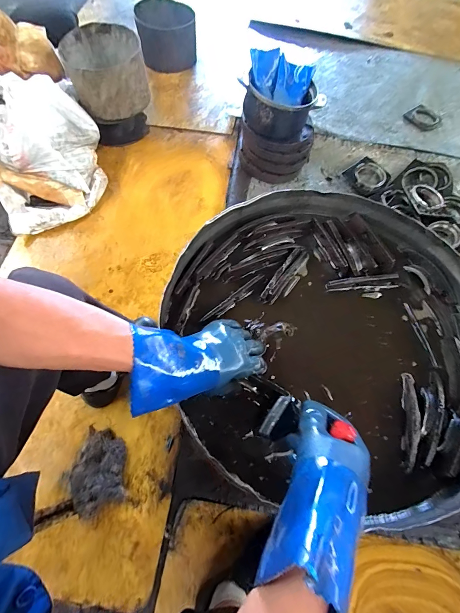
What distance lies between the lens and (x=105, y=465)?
747 millimetres

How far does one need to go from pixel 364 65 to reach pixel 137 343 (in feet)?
6.467

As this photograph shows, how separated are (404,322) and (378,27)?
6.709 ft

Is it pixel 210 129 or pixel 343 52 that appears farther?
pixel 343 52

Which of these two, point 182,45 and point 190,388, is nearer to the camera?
point 190,388

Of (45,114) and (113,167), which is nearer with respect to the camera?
(45,114)

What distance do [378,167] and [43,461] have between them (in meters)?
1.451

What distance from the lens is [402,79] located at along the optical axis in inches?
61.35

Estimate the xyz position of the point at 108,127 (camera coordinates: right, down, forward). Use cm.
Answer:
(-51.1, -75.3, 129.7)

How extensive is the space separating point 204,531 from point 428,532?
0.536 m

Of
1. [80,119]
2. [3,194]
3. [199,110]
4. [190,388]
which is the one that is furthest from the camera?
[199,110]

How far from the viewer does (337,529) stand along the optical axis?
0.261m

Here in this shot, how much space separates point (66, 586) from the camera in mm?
661

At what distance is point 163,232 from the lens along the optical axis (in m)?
1.122

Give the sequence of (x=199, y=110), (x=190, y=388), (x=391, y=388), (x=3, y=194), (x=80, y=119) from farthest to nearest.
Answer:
(x=199, y=110)
(x=80, y=119)
(x=3, y=194)
(x=391, y=388)
(x=190, y=388)

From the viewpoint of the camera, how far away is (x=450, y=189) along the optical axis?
1.155 m

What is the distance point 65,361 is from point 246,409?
0.924 ft

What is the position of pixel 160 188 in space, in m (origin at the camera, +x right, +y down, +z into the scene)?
(-0.275, -0.464, 1.218)

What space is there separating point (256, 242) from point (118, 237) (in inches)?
25.39

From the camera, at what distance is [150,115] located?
4.521 ft

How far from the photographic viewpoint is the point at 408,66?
1594 mm

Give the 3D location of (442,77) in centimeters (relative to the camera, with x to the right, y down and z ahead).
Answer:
(106.4, -114.6, 155.0)

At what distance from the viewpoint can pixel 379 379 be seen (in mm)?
538
